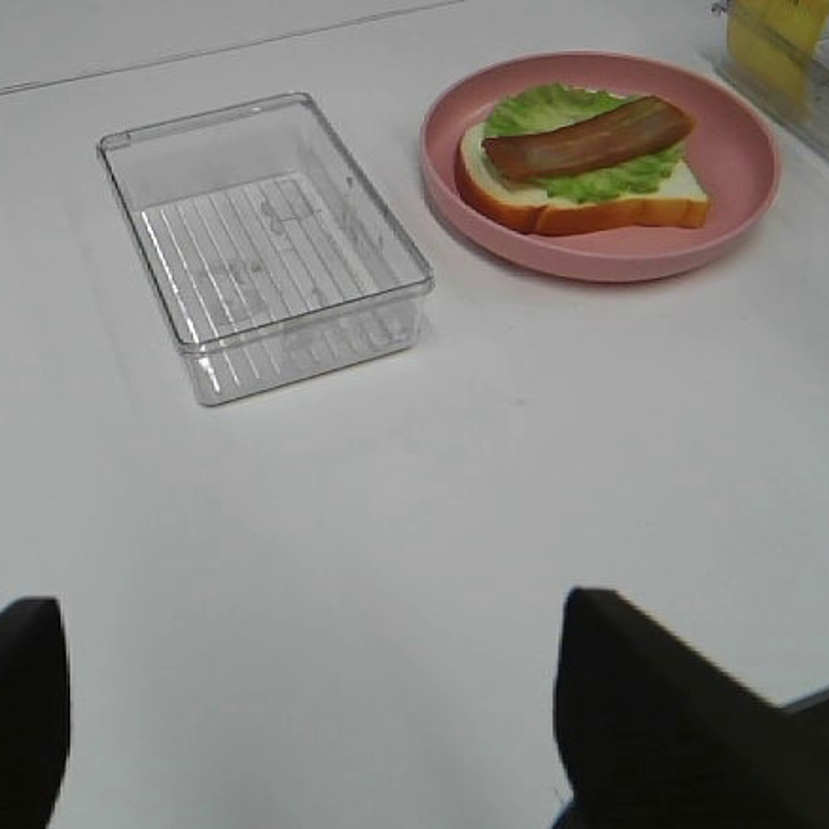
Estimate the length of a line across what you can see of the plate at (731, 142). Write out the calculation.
True size ≈ 20.4 cm
Edges: (422, 148), (776, 185)
Size in the image = √((776 − 422)² + (185 − 148)²) = 356 px
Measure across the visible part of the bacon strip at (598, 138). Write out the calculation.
True size ≈ 12.3 cm
Edges: (496, 166), (686, 115)
Size in the image = √((686 − 496)² + (166 − 115)²) = 197 px
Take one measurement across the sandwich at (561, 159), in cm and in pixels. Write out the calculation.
True size ≈ 13.4 cm
Edges: (457, 166), (684, 151)
Size in the image = √((684 − 457)² + (166 − 151)²) = 227 px
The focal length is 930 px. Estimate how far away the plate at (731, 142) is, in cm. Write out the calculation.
Distance from the camera = focal length × true size ÷ size in the image = 930 × 20.4 ÷ 356 = 53.3 cm
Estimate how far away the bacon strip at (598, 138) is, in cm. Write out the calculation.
Distance from the camera = focal length × true size ÷ size in the image = 930 × 12.3 ÷ 197 = 58.1 cm
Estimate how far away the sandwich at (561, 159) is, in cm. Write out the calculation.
Distance from the camera = focal length × true size ÷ size in the image = 930 × 13.4 ÷ 227 = 54.9 cm
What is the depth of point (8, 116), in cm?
65.5
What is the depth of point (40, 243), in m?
0.563
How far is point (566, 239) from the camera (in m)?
0.547
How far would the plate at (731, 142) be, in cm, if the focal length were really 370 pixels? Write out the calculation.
Distance from the camera = focal length × true size ÷ size in the image = 370 × 20.4 ÷ 356 = 21.2 cm
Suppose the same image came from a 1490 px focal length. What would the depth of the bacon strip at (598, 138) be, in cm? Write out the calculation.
Distance from the camera = focal length × true size ÷ size in the image = 1490 × 12.3 ÷ 197 = 93.0 cm
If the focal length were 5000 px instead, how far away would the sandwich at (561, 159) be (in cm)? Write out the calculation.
Distance from the camera = focal length × true size ÷ size in the image = 5000 × 13.4 ÷ 227 = 295.2 cm
